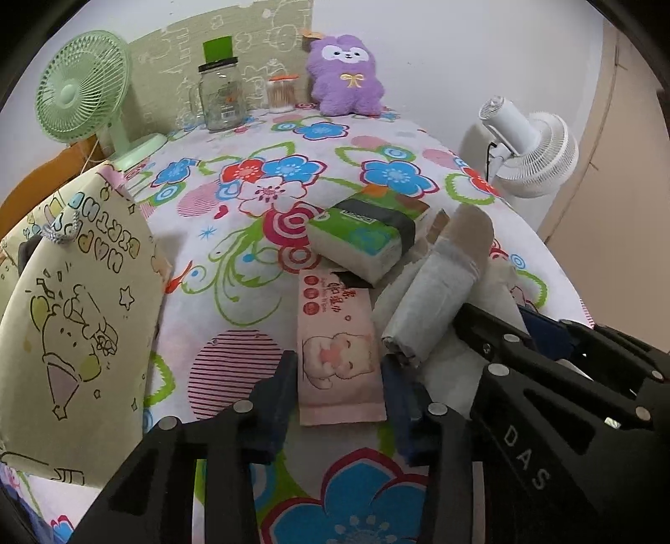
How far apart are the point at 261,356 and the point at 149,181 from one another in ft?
1.05

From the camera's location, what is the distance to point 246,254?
6.78 inches

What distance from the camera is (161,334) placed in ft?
0.44

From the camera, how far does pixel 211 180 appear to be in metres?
0.24

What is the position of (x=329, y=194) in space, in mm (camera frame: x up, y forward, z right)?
(87, 217, -7)

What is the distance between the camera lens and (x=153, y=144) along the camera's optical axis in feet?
1.13

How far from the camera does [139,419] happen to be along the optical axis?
0.09 m

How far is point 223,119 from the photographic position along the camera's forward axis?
345 mm

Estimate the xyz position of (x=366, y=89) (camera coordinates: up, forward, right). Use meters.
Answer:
(0.365, 0.355, 0.051)

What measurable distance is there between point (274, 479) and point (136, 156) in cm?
53.8

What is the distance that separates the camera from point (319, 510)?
0.08 m

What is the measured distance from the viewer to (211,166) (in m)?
0.27

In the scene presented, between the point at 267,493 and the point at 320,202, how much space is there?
20.8 centimetres

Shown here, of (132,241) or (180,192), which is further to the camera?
(180,192)

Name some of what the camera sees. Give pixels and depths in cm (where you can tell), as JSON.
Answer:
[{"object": "paper gift bag", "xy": [79, 318]}, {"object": "pink wipes pack", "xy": [338, 351], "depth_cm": 12.1}, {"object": "green tissue pack", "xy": [364, 238], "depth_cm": 13.6}]

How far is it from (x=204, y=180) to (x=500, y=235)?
30.9 cm

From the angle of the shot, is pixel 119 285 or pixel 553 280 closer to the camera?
pixel 119 285

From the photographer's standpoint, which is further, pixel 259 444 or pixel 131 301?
pixel 131 301
